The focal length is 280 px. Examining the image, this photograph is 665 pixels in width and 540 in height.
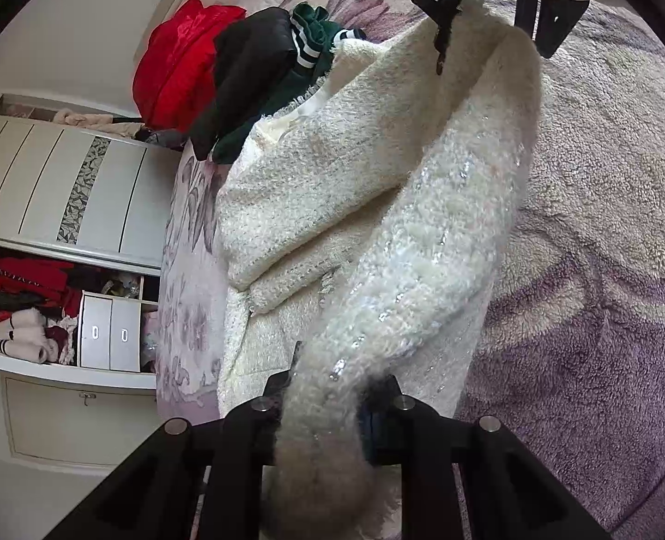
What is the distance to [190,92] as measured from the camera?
0.820m

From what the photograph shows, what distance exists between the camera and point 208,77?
0.782 meters

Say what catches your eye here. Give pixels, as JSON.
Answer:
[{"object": "fuzzy cream-white sequinned coat", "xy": [371, 220]}, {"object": "plush lilac-grey bed blanket", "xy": [602, 248]}]

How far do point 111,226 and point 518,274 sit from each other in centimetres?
183.5

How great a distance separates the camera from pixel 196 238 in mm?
659

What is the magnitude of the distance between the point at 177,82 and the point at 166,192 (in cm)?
99.1

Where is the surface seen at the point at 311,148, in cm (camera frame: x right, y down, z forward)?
(-1.9, -11.7, 25.5)

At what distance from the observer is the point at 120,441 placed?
172.0 centimetres

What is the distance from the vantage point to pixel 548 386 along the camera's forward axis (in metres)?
0.129

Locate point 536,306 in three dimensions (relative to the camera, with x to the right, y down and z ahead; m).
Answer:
(0.131, 0.023, 0.147)

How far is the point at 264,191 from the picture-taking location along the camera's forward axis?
12.06 inches

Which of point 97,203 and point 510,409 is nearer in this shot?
point 510,409

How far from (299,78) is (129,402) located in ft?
9.443

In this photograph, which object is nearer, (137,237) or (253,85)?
(253,85)

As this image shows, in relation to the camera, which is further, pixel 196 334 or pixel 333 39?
pixel 196 334

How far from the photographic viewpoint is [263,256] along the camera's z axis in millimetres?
307

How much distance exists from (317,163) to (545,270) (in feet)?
0.694

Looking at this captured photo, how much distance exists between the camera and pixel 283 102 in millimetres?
366
